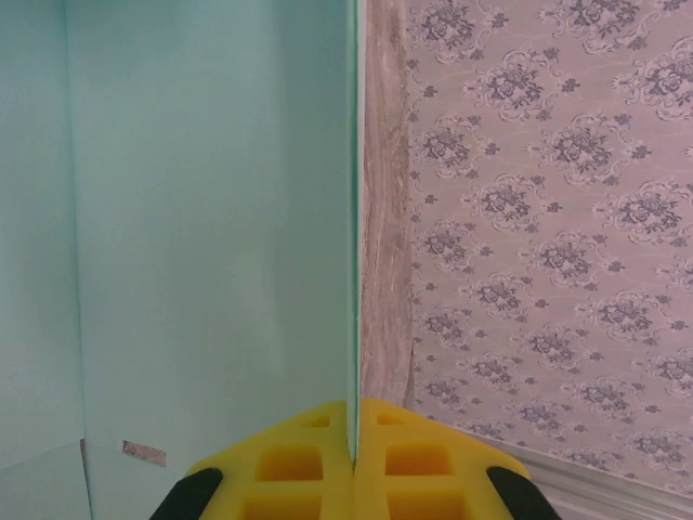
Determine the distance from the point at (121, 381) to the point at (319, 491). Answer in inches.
6.1 inches.

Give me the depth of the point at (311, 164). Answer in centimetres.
14.2 centimetres.

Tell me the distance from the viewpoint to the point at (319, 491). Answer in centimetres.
5.9 centimetres.

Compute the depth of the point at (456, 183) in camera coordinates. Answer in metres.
0.465 metres.

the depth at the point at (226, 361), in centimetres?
16.0 centimetres.

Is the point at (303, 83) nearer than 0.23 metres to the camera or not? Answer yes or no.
Yes.

